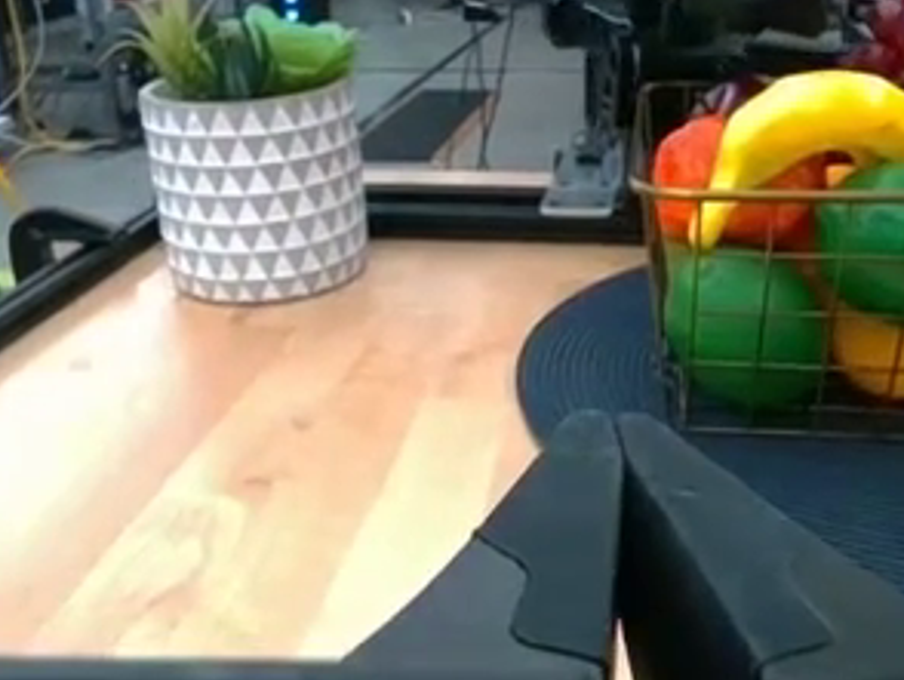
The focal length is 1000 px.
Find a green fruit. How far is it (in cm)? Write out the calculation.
Pixel: (742, 312)
Edge pixels: (665, 329), (825, 329)
Size in pixels = 825 - 665 = 160 px
Actual size ≈ 6.8 cm
Distance = focal length · actual size / size in pixels = 1000 · 6.8 / 160 = 42.5 cm
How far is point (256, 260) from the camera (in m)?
0.603
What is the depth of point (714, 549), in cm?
7.3
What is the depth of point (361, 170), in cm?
64.5
